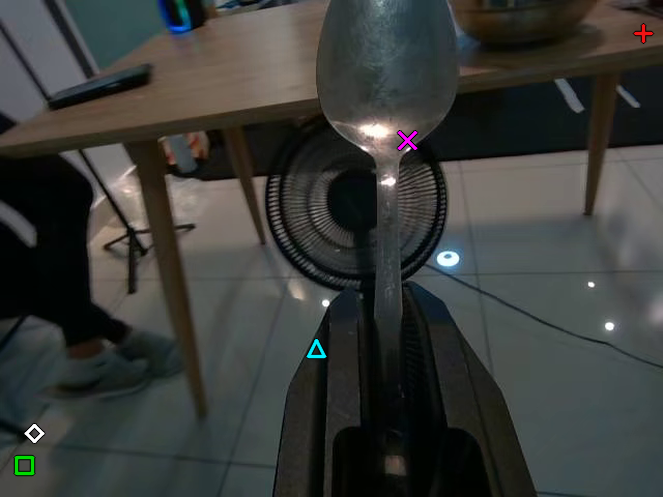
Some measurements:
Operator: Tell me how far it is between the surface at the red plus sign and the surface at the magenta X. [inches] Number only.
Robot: 18.1
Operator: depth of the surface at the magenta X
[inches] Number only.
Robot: 4.9
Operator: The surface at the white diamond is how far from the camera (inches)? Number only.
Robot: 40.7
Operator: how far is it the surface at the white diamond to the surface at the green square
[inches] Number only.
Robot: 3.2
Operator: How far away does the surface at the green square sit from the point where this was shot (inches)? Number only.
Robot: 38.2
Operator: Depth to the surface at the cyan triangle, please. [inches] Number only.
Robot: 3.2
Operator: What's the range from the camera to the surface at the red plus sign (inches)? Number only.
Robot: 16.9
